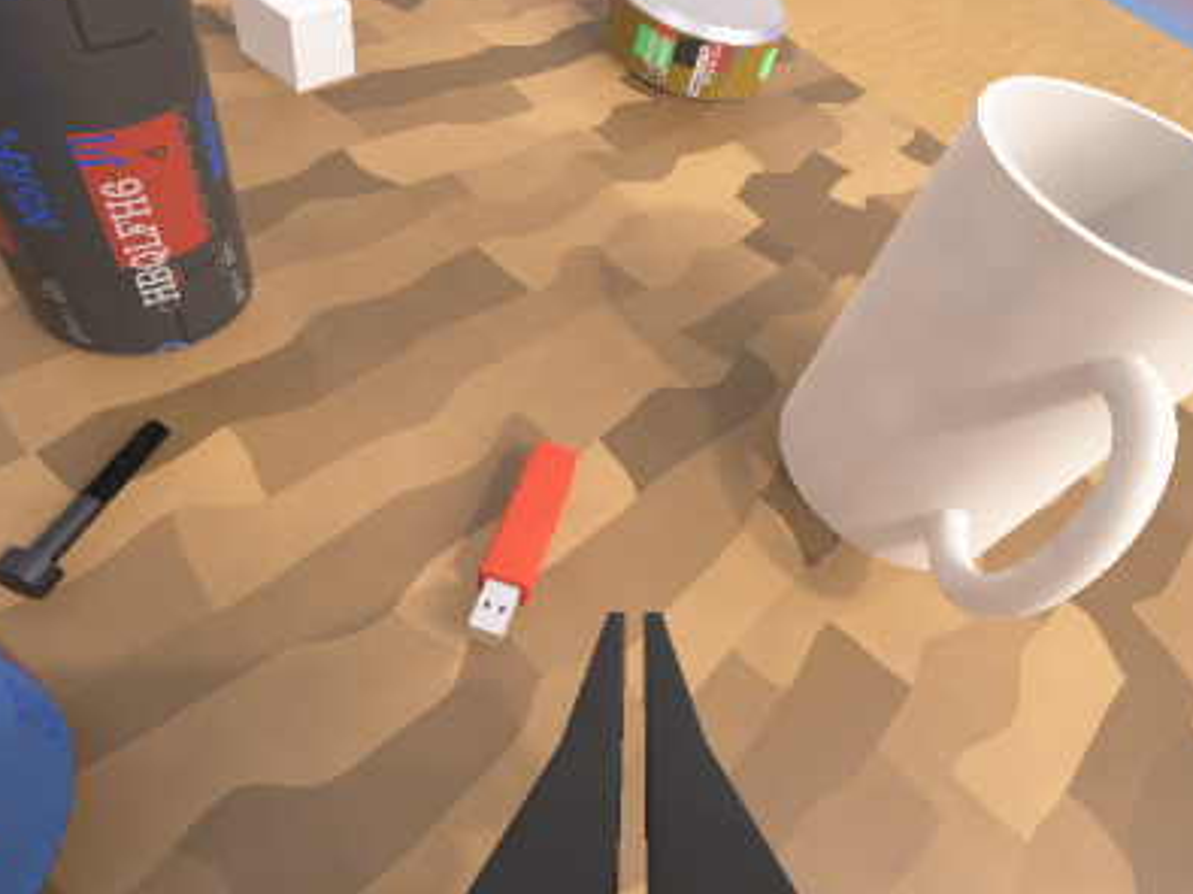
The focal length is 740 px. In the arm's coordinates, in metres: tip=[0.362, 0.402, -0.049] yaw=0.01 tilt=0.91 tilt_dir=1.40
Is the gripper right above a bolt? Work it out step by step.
Bolt: at (62, 537)
Spot straight below the gripper: (583, 715)
Offset right in the picture ≈ -0.115 m
Offset up in the picture ≈ 0.026 m
Picture right, in the arm's axes = (cos(yaw), sin(yaw)) = (cos(0.01), sin(0.01)) = (1.000, 0.010)
Picture up, in the arm's axes = (-sin(yaw), cos(yaw)) = (-0.010, 1.000)
Move = offset right × picture right + offset up × picture up = -0.115 × (1.000, 0.010) + 0.026 × (-0.010, 1.000) = (-0.115, 0.025) m
Target = tip + move = (0.362, 0.402) + (-0.115, 0.025) = (0.247, 0.427) m
Distance to move = √((-0.115)² + 0.025²) = 0.118 m
Lined up (within 0.02 m)? 0.118 ≥ 0.02, so no
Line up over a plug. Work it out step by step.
Plug: at (522, 540)
Spot straight below the gripper: (583, 715)
Offset right in the picture ≈ -0.019 m
Offset up in the picture ≈ 0.036 m
Picture right, in the arm's axes = (cos(yaw), sin(yaw)) = (cos(0.01), sin(0.01)) = (1.000, 0.010)
Picture up, in the arm's axes = (-sin(yaw), cos(yaw)) = (-0.010, 1.000)
Move = offset right × picture right + offset up × picture up = -0.019 × (1.000, 0.010) + 0.036 × (-0.010, 1.000) = (-0.019, 0.036) m
Target = tip + move = (0.362, 0.402) + (-0.019, 0.036) = (0.343, 0.438) m
Distance to move = √((-0.019)² + 0.036²) = 0.041 m
Lined up before moving (within 0.02 m)? 0.041 ≥ 0.02, so no
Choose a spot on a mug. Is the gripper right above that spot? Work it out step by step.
Mug: at (1037, 337)
Spot straight below the gripper: (583, 715)
Offset right in the picture ≈ 0.075 m
Offset up in the picture ≈ 0.055 m
Picture right, in the arm's axes = (cos(yaw), sin(yaw)) = (cos(0.01), sin(0.01)) = (1.000, 0.010)
Picture up, in the arm's axes = (-sin(yaw), cos(yaw)) = (-0.010, 1.000)
Move = offset right × picture right + offset up × picture up = 0.075 × (1.000, 0.010) + 0.055 × (-0.010, 1.000) = (0.074, 0.056) m
Target = tip + move = (0.362, 0.402) + (0.074, 0.056) = (0.436, 0.458) m
Distance to move = √(0.074² + 0.056²) = 0.093 m
Lined up (within 0.02 m)? 0.093 ≥ 0.02, so no
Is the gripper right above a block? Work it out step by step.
Block: at (292, 25)
Spot straight below the gripper: (583, 715)
Offset right in the picture ≈ -0.119 m
Offset up in the picture ≈ 0.216 m
Picture right, in the arm's axes = (cos(yaw), sin(yaw)) = (cos(0.01), sin(0.01)) = (1.000, 0.010)
Picture up, in the arm's axes = (-sin(yaw), cos(yaw)) = (-0.010, 1.000)
Move = offset right × picture right + offset up × picture up = -0.119 × (1.000, 0.010) + 0.216 × (-0.010, 1.000) = (-0.121, 0.215) m
Target = tip + move = (0.362, 0.402) + (-0.121, 0.215) = (0.241, 0.617) m
Distance to move = √((-0.121)² + 0.215²) = 0.247 m
Lined up (within 0.02 m)? 0.247 ≥ 0.02, so no
